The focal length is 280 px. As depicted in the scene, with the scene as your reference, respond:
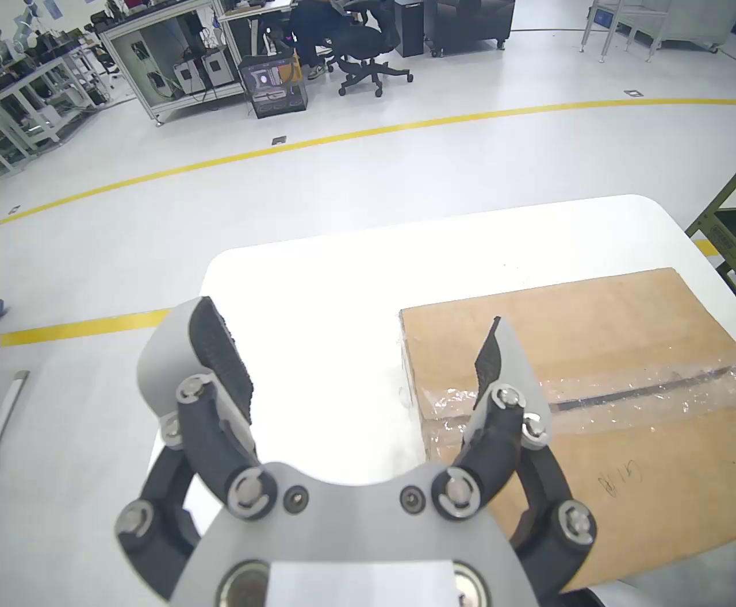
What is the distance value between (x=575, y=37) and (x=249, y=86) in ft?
12.89

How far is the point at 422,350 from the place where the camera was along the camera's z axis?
26.9 centimetres

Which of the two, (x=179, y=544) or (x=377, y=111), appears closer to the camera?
(x=179, y=544)

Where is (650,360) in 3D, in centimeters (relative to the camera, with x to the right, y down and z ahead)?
(26.3, 4.9, 22.9)

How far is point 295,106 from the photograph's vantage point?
7.715 ft

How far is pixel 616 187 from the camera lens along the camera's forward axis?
149.0 cm

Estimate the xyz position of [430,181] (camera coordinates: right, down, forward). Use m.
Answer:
(0.434, -0.748, 1.638)

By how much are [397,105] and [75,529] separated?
3.09 m

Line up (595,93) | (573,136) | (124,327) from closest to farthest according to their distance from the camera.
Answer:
(124,327) < (573,136) < (595,93)

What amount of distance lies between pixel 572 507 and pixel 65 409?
165.7cm

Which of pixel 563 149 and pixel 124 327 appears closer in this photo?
pixel 124 327

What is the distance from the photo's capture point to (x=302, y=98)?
2310 mm

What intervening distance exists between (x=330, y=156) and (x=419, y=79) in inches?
57.10

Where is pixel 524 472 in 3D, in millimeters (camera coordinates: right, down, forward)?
(50, 50, 80)

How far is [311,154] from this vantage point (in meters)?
1.92

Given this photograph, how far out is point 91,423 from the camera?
3.327 ft

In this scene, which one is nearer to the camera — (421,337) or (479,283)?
(421,337)

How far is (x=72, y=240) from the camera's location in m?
1.67

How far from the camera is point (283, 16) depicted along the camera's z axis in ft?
7.01

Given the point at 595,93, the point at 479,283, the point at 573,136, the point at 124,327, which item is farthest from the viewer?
the point at 595,93

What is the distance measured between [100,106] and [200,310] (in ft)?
16.51

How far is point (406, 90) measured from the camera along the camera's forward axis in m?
2.36

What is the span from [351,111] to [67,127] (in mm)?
3464
